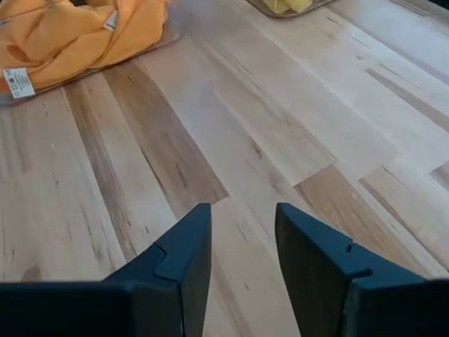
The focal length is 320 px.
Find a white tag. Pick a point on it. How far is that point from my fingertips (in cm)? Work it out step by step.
Where the fingertips would meet: at (250, 216), depth: about 10.9 cm
White tag: at (16, 77), depth: about 31.6 cm
Forward = object depth - fingertip depth = 31.6 - 10.9 = 20.7 cm
Right of the fingertips: about -21.6 cm
Down from the fingertips: about -10.5 cm
Distance = sqrt(forward^2 + right^2 + down^2) = sqrt(20.7^2 + (-21.6)^2 + (-10.5)^2) = 31.7 cm
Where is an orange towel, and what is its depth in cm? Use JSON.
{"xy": [55, 40], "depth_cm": 31.4}
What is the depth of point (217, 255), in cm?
21.7
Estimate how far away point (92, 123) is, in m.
0.31
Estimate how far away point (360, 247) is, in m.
0.07
